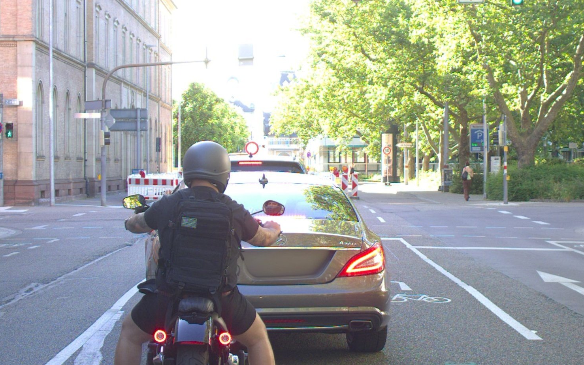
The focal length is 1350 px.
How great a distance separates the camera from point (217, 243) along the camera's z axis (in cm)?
707

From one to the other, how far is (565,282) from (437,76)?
52406 mm

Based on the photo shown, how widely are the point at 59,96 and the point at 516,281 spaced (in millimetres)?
35837

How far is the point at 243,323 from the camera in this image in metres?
7.34

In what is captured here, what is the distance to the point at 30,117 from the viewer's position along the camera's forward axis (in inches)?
1904

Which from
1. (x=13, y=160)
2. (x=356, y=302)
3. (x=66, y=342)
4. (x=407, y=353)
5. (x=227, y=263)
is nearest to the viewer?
(x=227, y=263)

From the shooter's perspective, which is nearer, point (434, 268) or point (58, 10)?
point (434, 268)

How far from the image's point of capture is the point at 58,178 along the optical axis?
51185 millimetres

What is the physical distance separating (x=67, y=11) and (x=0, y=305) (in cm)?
4008

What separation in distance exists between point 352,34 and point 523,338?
6650 cm

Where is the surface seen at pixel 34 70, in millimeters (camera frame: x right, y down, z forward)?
(-9193, -3986, 48302)

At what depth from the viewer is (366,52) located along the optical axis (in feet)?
261

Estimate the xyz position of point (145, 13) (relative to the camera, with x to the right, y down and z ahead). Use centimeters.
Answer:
(-823, -945, 7620)

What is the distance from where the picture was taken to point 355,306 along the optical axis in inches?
381

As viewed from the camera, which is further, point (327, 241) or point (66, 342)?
point (66, 342)

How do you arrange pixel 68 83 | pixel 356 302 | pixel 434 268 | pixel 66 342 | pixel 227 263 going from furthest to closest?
pixel 68 83 > pixel 434 268 > pixel 66 342 > pixel 356 302 > pixel 227 263

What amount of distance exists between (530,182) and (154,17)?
104 ft

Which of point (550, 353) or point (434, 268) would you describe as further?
point (434, 268)

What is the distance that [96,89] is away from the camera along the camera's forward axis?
6038 centimetres

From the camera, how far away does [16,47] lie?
48.4 metres

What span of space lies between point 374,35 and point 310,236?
214ft

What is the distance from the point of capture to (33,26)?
48.3 m

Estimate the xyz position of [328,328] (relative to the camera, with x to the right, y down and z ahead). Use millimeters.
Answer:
(258, 1033, 9632)
